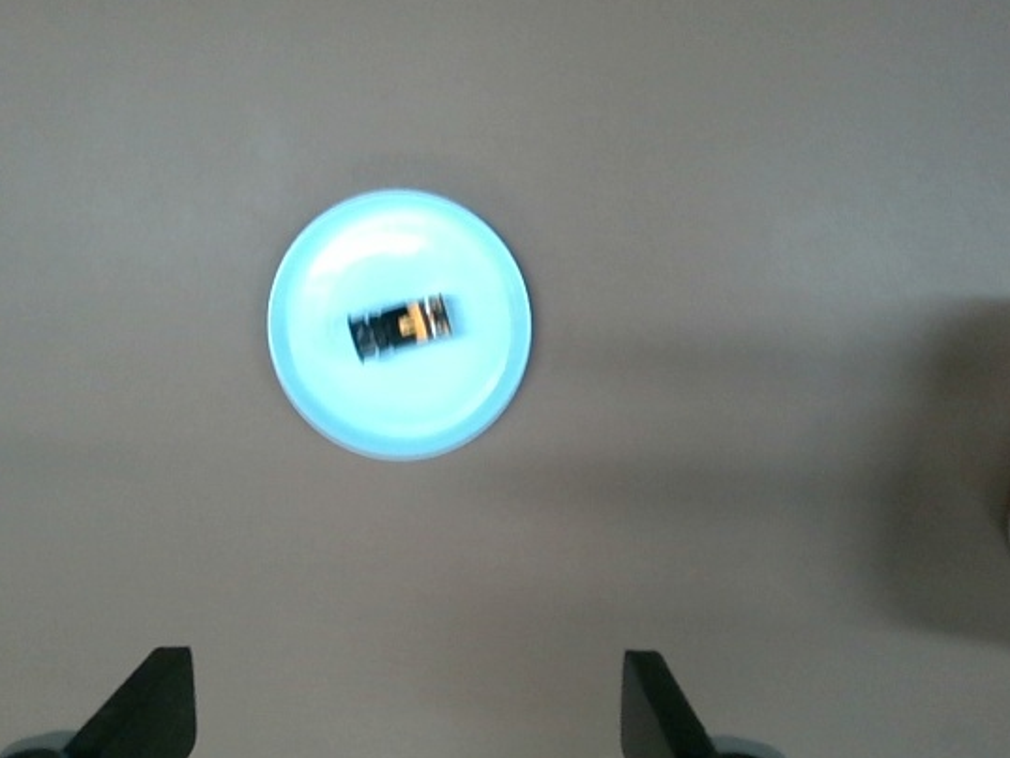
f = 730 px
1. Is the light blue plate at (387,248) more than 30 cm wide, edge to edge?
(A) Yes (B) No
B
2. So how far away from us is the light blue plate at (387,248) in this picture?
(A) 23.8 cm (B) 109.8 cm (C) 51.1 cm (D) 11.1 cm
C
